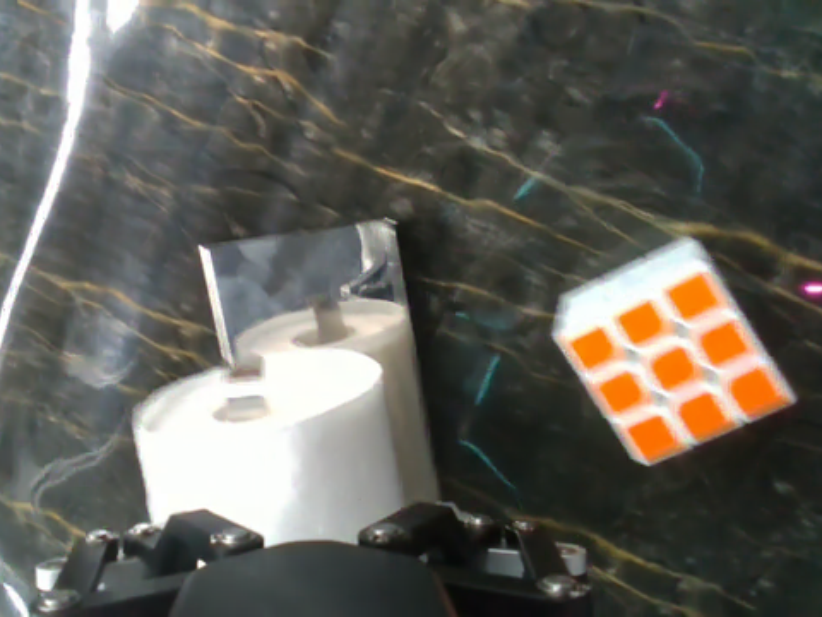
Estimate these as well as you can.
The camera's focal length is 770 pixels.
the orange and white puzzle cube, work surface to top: 55 mm
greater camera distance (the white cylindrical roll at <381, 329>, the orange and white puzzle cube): the white cylindrical roll
